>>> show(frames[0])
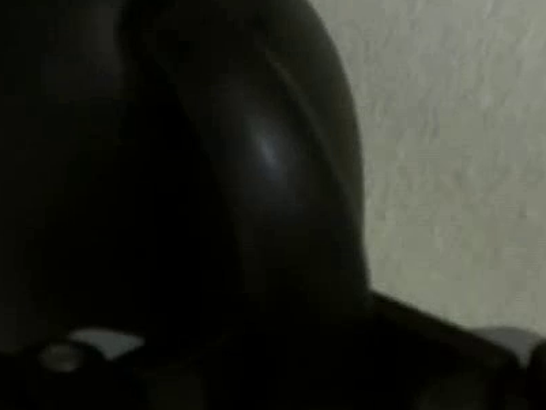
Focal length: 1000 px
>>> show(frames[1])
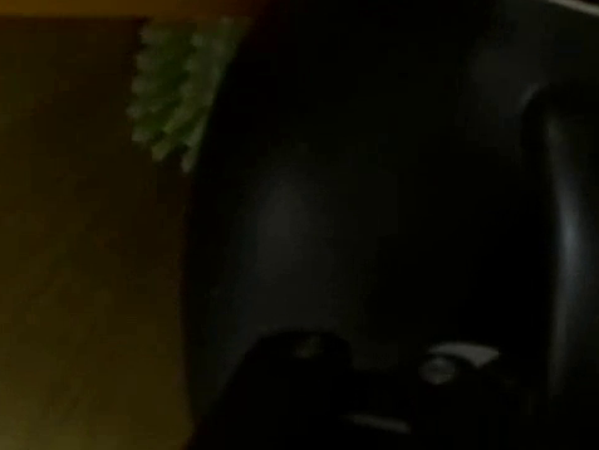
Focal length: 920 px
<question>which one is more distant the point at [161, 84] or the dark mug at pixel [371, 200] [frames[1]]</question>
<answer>The point at [161, 84].</answer>
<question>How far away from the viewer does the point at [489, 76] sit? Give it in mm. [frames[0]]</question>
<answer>Around 545 millimeters.</answer>
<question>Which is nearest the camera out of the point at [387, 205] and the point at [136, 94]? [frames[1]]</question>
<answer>The point at [387, 205].</answer>
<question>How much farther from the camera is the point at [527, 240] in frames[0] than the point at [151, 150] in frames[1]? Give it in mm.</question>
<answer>323 millimeters.</answer>
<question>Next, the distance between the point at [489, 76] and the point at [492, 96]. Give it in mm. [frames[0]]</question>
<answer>Around 11 millimeters.</answer>
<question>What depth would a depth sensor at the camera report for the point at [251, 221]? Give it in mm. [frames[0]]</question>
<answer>Around 141 millimeters.</answer>
